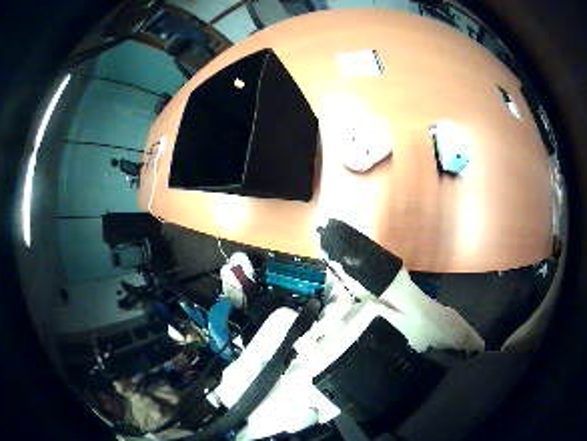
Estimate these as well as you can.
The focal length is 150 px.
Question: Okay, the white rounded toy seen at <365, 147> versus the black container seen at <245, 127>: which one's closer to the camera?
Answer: The white rounded toy.

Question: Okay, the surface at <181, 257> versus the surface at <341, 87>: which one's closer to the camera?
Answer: The surface at <341, 87>.

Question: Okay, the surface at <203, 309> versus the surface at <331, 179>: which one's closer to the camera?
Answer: The surface at <331, 179>.

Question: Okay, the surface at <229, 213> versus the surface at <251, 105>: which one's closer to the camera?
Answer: The surface at <251, 105>.

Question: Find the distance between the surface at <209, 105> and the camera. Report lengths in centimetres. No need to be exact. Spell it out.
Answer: Thirty-five centimetres.

